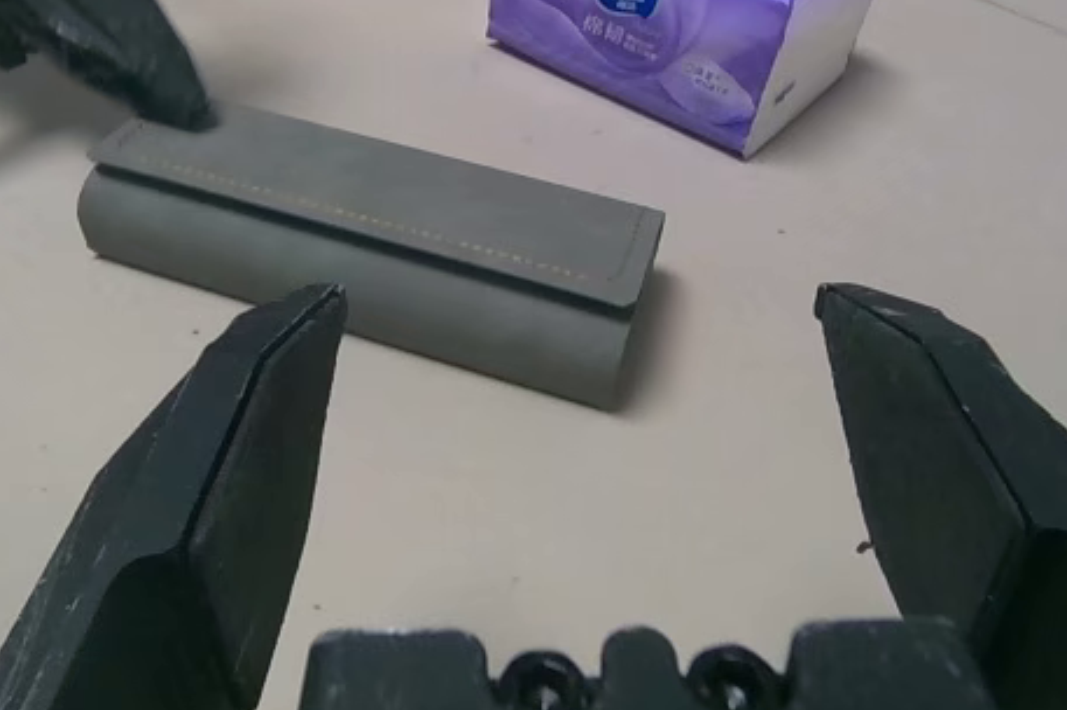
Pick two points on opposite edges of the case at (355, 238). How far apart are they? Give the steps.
Actual size ≈ 15.2 cm
Edge pixels: (90, 170), (633, 310)
Size in pixels = √((633 - 90)² + (310 - 170)²) = 561 px
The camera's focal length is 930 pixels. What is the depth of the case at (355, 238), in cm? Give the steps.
Distance = focal length × actual size / size in pixels = 930 × 15.2 / 561 = 25.2 cm
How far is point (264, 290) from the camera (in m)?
0.25
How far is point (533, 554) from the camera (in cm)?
19.5
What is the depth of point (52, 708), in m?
0.07
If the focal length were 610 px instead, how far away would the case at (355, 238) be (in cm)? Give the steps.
Distance = focal length × actual size / size in pixels = 610 × 15.2 / 561 = 16.5 cm
